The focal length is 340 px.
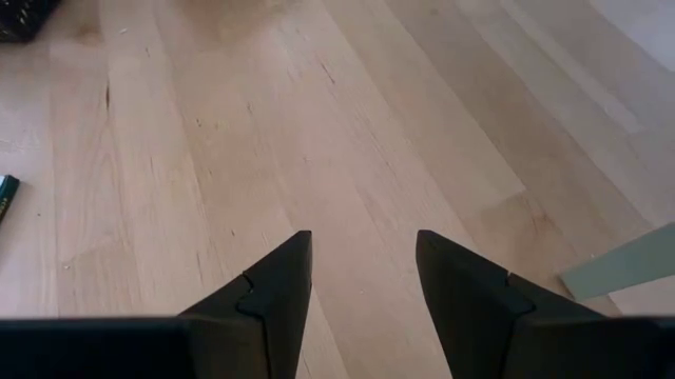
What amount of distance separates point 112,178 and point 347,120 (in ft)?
0.545

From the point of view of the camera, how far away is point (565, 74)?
24.3cm

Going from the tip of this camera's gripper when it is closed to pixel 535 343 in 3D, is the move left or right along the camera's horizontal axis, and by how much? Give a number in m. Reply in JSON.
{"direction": "right", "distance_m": 0.021}

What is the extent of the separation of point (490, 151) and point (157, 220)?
217 mm

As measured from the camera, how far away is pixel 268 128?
0.241 metres

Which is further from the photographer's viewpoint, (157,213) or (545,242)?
(157,213)

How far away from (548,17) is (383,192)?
204mm

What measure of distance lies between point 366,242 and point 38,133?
25.8 centimetres

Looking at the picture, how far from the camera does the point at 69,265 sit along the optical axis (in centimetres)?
20.7

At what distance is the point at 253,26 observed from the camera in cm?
29.0

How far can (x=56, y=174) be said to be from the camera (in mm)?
237

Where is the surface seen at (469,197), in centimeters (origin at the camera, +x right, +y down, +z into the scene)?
(8.1, 0.6, 20.7)

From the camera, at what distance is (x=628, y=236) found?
191 mm

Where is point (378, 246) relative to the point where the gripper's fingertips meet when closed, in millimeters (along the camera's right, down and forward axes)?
(13, 15, 89)

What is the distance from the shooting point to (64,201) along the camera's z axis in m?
0.227

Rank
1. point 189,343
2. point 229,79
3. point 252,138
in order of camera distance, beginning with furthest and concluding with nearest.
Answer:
point 229,79, point 252,138, point 189,343

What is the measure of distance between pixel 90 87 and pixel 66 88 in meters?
0.020

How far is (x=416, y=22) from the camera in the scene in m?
0.277

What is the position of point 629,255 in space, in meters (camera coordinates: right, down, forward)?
(0.160, 0.037, 0.185)

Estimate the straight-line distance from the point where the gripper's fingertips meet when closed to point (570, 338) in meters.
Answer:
0.066

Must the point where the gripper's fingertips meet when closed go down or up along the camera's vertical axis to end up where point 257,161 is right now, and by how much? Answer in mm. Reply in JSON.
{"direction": "up", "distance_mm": 36}

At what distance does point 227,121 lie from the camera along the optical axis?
24.6cm

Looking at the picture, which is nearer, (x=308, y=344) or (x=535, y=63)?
(x=308, y=344)

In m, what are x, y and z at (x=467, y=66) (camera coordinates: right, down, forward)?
(0.097, -0.090, 0.253)

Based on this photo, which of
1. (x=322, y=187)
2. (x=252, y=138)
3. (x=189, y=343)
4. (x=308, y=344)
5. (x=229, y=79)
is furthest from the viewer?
(x=229, y=79)

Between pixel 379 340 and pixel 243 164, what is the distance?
0.137m

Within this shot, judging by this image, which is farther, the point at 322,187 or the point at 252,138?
the point at 252,138
